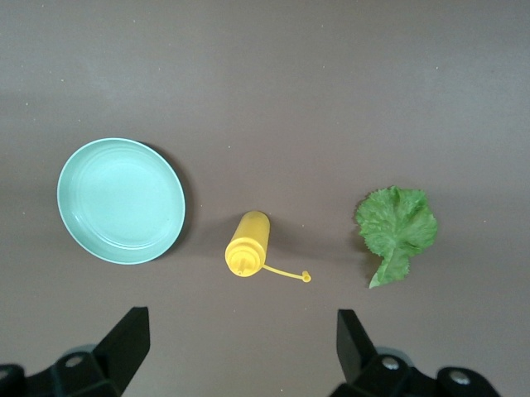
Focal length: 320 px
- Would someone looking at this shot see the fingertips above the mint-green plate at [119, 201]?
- no
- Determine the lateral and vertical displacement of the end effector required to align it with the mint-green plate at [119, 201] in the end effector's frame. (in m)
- left by 0.219 metres and up by 0.018 metres
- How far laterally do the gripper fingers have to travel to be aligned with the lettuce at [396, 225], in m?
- right by 0.211 metres
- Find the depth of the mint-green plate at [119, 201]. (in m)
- 0.505 metres
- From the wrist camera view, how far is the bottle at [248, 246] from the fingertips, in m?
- 0.204 metres
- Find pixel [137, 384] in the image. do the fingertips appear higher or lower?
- higher
